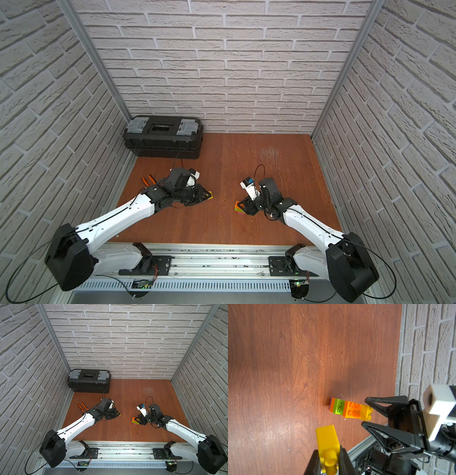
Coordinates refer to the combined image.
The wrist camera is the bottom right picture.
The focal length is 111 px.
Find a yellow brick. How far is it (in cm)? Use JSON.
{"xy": [327, 441], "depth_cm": 7.8}
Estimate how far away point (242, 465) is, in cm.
17.1
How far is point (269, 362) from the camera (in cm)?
18.5
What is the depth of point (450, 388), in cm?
15.4
